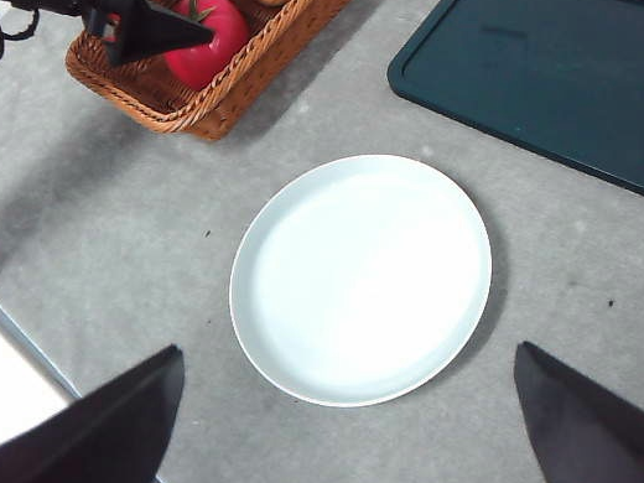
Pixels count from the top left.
- the basket @ 240,72 depth value: 44.7 centimeters
- depth reading for the surface at 494,466: 31.8 centimeters
- the basket @ 240,72 to the surface at 364,30 dist: 13.4 centimeters
- farther from camera (the surface at 271,325 vs the surface at 633,419): the surface at 271,325
- less depth (the surface at 533,69 vs the surface at 364,30): the surface at 533,69
- depth reading for the surface at 574,193: 37.4 centimeters
- the surface at 254,369 distance from lens: 39.4 centimeters
- the surface at 271,325–the surface at 574,193 distance: 22.8 centimeters
